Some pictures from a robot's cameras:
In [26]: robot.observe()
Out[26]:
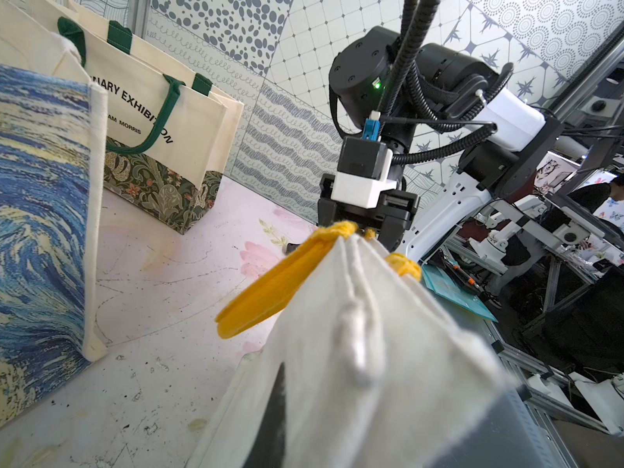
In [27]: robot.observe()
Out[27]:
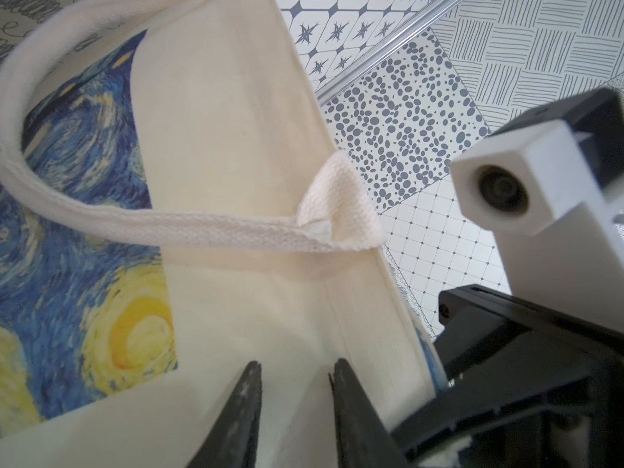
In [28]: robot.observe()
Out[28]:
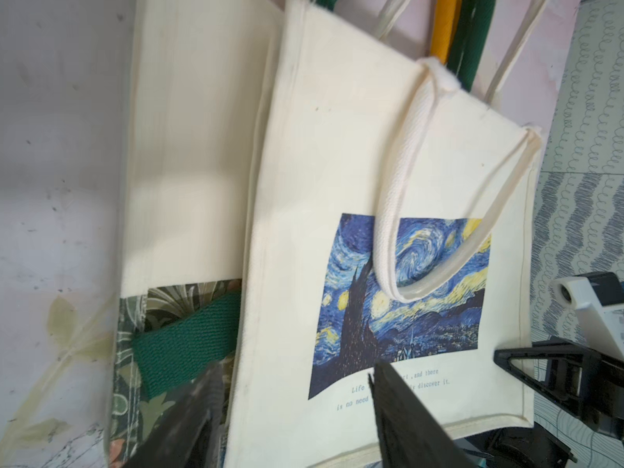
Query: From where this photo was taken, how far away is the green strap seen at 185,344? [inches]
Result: 5.5 in.
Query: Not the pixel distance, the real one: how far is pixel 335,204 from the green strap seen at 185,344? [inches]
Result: 4.5 in.
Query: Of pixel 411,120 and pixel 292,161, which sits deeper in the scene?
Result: Pixel 411,120.
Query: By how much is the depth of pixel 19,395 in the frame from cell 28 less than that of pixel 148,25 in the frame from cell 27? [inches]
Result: 0.8 in.
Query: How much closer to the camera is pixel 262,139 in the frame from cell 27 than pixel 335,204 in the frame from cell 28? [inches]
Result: 2.1 in.
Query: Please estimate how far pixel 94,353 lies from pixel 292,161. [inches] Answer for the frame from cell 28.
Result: 5.9 in.
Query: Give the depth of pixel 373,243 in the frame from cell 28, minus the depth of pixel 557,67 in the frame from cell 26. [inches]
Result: -17.6 in.
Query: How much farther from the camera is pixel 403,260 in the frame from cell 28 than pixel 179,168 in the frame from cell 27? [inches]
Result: 4.3 in.
